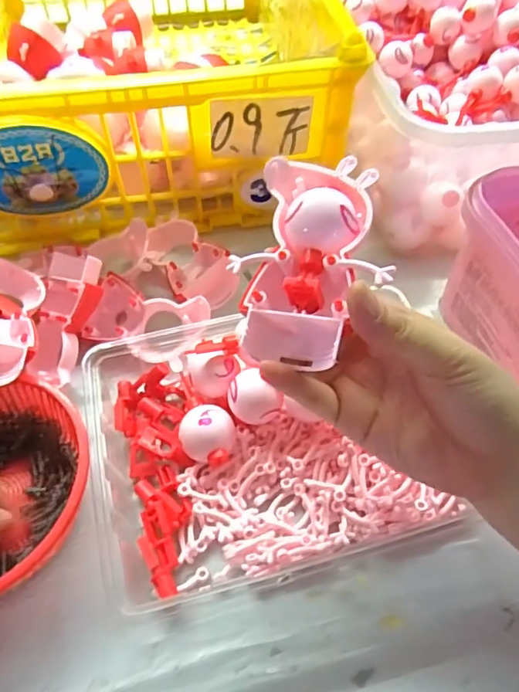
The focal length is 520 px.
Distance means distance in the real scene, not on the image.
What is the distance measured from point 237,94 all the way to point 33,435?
0.276 meters

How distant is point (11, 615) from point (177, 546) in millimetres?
97

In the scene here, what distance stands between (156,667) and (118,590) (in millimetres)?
44

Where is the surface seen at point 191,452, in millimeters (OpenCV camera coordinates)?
(-42, 66, 321)

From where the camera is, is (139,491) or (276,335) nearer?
(276,335)

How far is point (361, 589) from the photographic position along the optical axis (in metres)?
0.297

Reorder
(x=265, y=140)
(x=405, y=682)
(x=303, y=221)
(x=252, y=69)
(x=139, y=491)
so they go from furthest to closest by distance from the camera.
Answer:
1. (x=265, y=140)
2. (x=252, y=69)
3. (x=139, y=491)
4. (x=405, y=682)
5. (x=303, y=221)

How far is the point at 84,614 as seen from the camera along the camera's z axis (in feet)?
0.945

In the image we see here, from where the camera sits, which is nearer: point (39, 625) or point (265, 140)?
point (39, 625)

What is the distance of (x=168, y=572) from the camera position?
292mm

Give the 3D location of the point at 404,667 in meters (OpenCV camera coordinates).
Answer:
(0.077, 0.170, 0.277)

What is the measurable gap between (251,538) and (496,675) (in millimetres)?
147

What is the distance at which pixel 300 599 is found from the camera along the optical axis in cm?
29.7

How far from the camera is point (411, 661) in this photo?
279mm

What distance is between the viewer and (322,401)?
257 millimetres

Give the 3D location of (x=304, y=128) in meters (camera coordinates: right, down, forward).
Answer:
(0.036, -0.171, 0.412)

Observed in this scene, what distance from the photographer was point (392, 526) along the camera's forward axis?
1.000 ft

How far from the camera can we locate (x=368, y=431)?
0.259 meters

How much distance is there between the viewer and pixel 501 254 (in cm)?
31.4

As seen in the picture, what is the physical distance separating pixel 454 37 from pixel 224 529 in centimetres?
55.5

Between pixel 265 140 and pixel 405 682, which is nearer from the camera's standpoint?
pixel 405 682

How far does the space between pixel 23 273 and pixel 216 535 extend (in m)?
0.227

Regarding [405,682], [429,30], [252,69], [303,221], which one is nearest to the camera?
[303,221]
